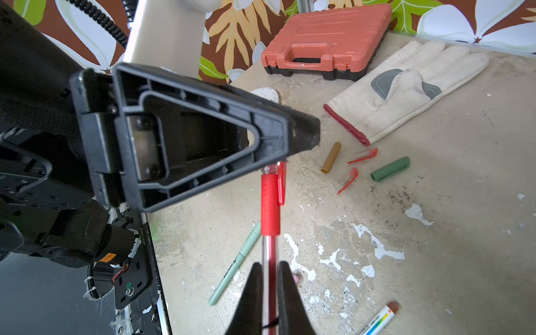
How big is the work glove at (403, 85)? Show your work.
True size ≈ 25.1 cm
Opposite edges: (343, 126), (462, 46)
Apparent size = √((462 - 343)² + (126 - 46)²) = 143 px
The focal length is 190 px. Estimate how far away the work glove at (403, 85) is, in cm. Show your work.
Distance = focal length · true size / apparent size = 190 · 25.1 / 143 = 33.3 cm
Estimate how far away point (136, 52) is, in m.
0.106
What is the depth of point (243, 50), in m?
0.610
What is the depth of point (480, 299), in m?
0.197
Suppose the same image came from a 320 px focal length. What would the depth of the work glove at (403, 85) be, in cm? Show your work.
Distance = focal length · true size / apparent size = 320 · 25.1 / 143 = 56.2 cm
